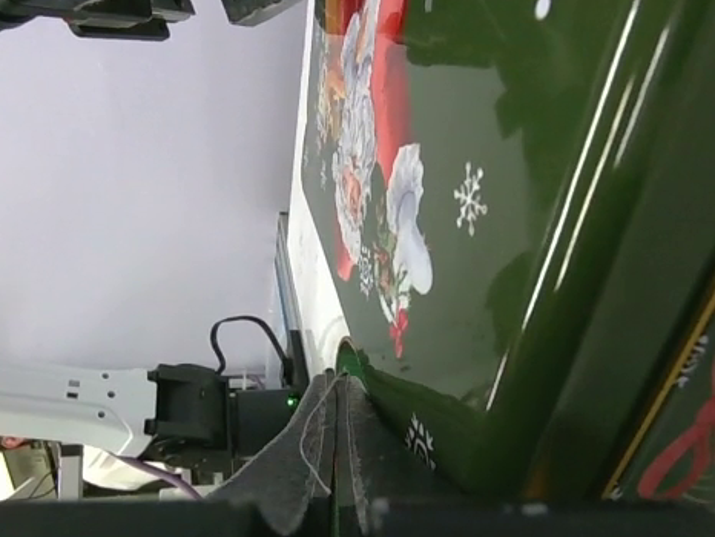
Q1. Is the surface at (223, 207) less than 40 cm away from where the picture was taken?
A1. no

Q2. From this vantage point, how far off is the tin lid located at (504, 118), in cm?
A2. 7.0

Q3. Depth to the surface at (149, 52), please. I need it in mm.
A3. 649

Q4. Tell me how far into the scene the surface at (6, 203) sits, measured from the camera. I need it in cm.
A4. 71.1

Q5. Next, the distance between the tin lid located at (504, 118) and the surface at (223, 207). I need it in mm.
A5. 733

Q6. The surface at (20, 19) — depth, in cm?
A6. 20.0

